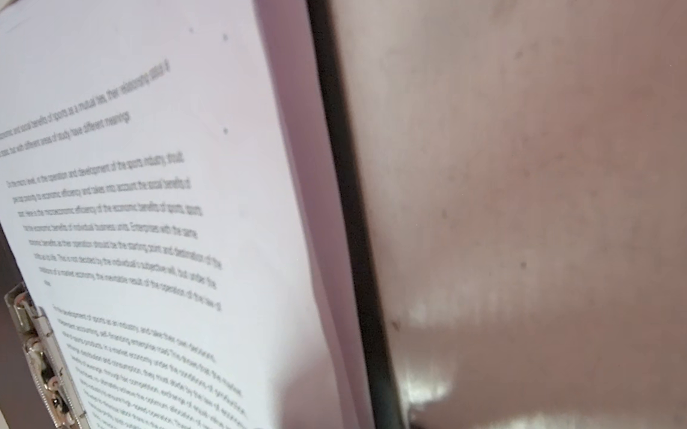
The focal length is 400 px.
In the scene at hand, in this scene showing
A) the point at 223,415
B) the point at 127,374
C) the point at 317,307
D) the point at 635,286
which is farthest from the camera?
the point at 127,374

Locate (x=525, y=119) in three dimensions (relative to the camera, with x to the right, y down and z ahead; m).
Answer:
(0.027, -0.013, 0.062)

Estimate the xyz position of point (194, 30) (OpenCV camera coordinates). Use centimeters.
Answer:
(-3.0, -3.4, 8.1)

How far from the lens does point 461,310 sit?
7.9cm

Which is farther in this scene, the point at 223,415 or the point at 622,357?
the point at 223,415

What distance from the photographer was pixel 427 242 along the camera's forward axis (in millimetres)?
78

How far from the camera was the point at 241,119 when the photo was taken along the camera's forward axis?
8.1 cm

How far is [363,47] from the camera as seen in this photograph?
71mm

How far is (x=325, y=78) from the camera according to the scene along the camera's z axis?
0.249 ft

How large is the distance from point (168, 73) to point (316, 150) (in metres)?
0.038

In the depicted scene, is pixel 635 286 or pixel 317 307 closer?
pixel 635 286

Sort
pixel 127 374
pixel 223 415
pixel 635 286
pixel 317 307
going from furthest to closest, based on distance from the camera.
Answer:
1. pixel 127 374
2. pixel 223 415
3. pixel 317 307
4. pixel 635 286

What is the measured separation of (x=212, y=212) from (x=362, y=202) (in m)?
0.037

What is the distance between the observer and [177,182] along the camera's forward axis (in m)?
0.098

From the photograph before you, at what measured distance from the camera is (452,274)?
0.077 metres

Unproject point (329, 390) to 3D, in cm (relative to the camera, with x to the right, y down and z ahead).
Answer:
(-0.4, 4.0, 9.6)

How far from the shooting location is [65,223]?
0.149 metres

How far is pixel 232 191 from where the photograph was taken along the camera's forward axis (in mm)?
89

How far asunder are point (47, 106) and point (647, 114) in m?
0.159

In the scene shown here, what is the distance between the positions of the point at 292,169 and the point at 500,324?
1.89 inches

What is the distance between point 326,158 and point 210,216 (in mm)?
34

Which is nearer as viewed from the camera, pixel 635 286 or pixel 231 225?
pixel 635 286

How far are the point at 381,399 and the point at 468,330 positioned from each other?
0.103 feet
